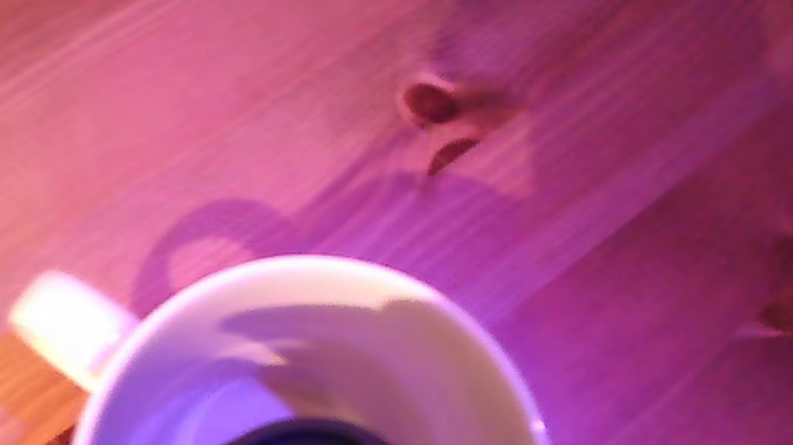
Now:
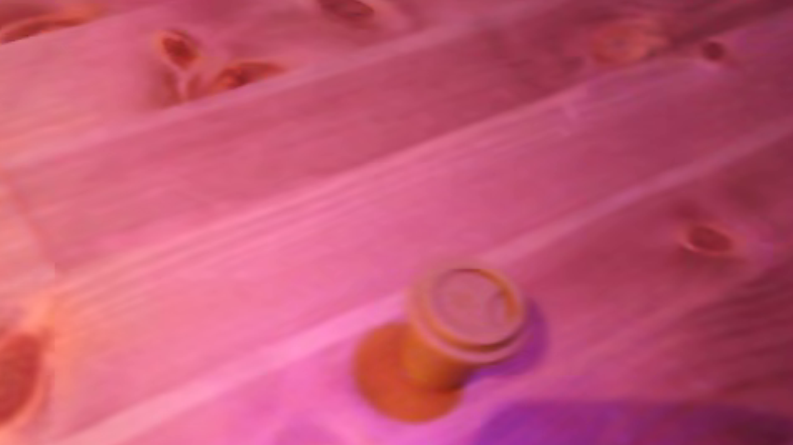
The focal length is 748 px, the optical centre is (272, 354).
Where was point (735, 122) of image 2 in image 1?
out of view
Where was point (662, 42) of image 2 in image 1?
out of view
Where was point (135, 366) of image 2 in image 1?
out of view
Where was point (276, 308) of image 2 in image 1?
out of view
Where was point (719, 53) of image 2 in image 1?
out of view
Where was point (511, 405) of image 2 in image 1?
out of view
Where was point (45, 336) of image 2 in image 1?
out of view
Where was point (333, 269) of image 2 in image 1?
out of view
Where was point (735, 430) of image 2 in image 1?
out of view
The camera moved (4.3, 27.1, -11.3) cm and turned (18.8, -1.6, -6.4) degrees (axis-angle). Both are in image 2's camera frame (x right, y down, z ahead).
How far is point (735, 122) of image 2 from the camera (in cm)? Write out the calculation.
Match in image 1: out of view, so can't triangulate
Depth by eye: about 28.0 cm
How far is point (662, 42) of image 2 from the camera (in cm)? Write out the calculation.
Match in image 1: out of view, so can't triangulate
Depth by eye: about 29.8 cm
